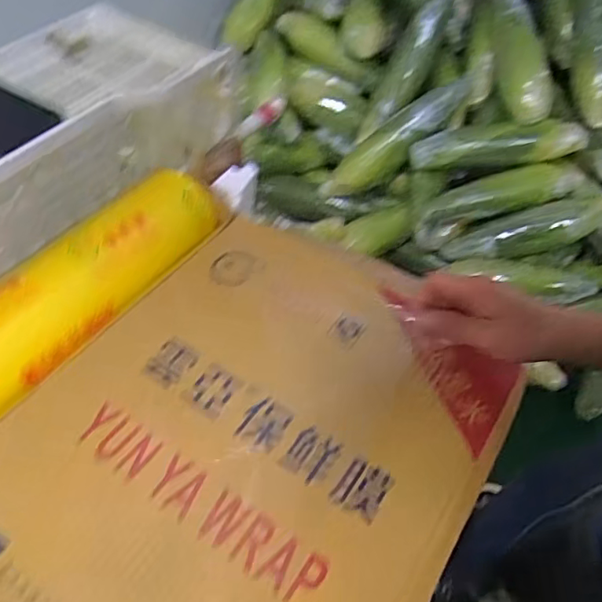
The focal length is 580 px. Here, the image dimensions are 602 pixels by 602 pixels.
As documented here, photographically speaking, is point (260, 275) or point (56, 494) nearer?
point (56, 494)

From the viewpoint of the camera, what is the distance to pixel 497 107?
0.873 meters

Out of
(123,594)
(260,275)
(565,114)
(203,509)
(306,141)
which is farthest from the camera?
(306,141)

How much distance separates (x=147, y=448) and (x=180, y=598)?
0.111 m

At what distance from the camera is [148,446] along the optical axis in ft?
1.449

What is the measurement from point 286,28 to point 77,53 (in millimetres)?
562

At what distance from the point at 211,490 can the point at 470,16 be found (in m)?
0.859

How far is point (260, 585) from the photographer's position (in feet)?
1.260

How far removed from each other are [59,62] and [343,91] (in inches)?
22.79

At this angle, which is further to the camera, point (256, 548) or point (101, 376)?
point (101, 376)

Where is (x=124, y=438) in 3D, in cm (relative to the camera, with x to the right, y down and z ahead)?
(-13.5, 10.5, 44.4)

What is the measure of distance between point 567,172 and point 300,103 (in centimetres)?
44.1

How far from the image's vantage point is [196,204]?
2.012 feet

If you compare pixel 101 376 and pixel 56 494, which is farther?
pixel 101 376

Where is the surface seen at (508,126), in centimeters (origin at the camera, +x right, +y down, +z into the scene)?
(30.0, -25.2, 84.0)

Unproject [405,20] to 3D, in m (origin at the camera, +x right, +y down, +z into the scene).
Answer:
(0.177, -0.475, 0.982)

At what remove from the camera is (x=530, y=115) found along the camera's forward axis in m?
0.824

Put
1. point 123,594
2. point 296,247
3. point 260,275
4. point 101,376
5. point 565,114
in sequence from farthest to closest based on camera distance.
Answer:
point 565,114 → point 296,247 → point 260,275 → point 101,376 → point 123,594

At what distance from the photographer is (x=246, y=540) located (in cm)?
40.0

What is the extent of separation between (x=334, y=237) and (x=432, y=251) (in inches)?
7.56

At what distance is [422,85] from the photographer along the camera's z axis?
0.977 meters

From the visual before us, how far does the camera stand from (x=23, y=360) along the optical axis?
0.498 metres

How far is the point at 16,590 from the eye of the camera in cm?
37.1
